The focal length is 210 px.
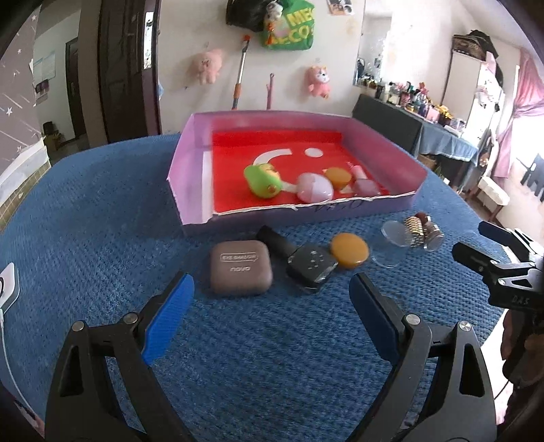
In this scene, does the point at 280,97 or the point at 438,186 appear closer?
the point at 438,186

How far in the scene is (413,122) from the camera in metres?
0.973

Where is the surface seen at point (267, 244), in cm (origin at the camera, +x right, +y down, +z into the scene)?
(-0.3, 2.5, 19.7)

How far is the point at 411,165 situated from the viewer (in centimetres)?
25.5

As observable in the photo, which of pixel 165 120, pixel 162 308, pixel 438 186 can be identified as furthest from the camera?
pixel 165 120

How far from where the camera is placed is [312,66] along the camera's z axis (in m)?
1.121

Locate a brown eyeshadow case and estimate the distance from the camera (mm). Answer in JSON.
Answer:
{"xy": [240, 266], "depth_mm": 165}

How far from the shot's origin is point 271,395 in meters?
0.100

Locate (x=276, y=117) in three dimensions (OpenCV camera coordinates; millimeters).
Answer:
(11, -182, 347)

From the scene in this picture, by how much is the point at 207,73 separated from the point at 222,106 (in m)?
0.260

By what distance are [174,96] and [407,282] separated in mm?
1431

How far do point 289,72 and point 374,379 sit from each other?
1502 millimetres

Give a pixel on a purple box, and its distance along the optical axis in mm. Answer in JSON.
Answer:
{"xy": [190, 176], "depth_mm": 266}

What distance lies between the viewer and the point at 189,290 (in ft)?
0.330

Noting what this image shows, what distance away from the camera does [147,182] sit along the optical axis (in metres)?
0.261

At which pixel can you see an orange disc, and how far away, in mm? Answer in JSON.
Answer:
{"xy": [350, 251], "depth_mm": 185}

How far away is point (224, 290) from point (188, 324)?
0.040m

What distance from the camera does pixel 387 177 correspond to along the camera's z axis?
307 mm

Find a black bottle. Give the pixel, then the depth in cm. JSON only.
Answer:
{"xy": [299, 257], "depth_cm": 17.5}

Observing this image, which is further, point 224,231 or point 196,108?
point 196,108

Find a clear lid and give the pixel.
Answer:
(396, 232)

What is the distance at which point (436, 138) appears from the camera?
1.019m

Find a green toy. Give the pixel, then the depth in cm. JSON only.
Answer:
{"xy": [261, 181], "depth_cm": 24.0}
